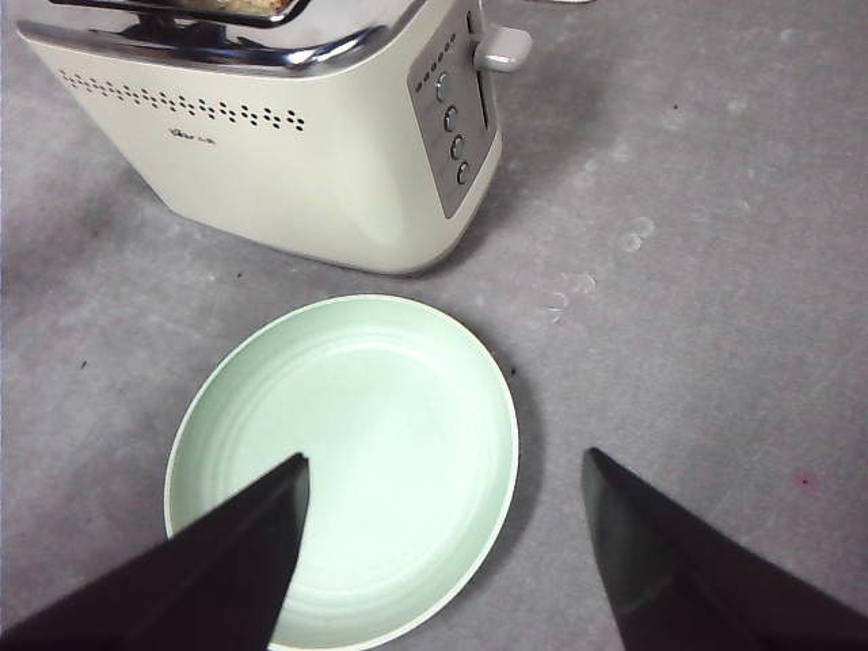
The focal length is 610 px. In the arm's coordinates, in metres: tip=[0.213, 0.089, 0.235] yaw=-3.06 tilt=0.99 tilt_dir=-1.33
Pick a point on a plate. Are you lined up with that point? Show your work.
Plate: at (354, 449)
Spot straight below the gripper: (546, 634)
Gap right in the picture ≈ -0.102 m
Gap up in the picture ≈ 0.098 m
Picture right, in the arm's axes = (cos(yaw), sin(yaw)) = (cos(-3.06), sin(-3.06)) = (-0.997, -0.082)
Picture up, in the arm's axes = (-sin(yaw), cos(yaw)) = (0.082, -0.997)
Move = gap right × picture right + gap up × picture up = -0.102 × (-0.997, -0.082) + 0.098 × (0.082, -0.997) = (0.110, -0.089) m
New position = tip + move = (0.213, 0.089) + (0.110, -0.089) = (0.323, 0.000) m
Distance to move = √(0.110² + (-0.089)²) = 0.141 m
Lined up (within 0.02 m)? 0.141 ≥ 0.02, so no
